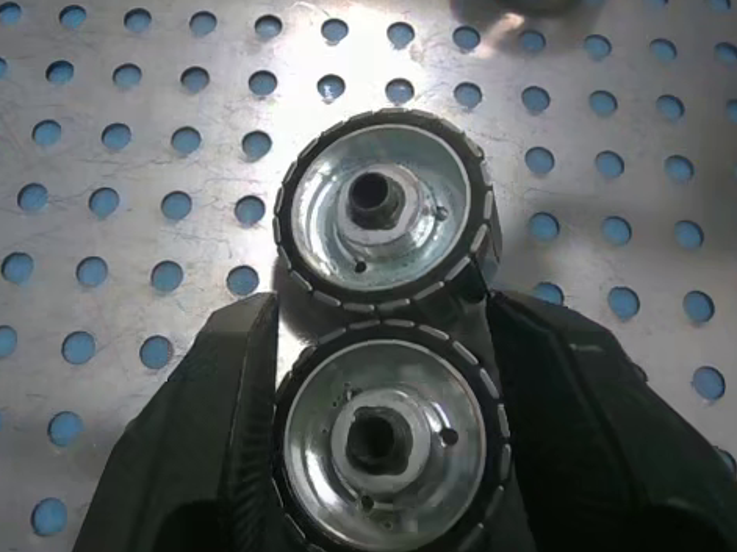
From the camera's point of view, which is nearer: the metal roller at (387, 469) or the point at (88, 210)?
The metal roller at (387, 469) is closer to the camera.
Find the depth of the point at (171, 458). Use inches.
Estimated at 2.6 in.
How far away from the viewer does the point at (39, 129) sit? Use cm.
13.3 cm from the camera.
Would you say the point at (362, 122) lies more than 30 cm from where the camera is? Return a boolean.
False
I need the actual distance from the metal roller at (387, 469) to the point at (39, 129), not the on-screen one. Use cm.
They're about 10.7 cm apart.
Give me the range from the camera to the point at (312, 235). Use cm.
I'd estimate 10.9 cm.
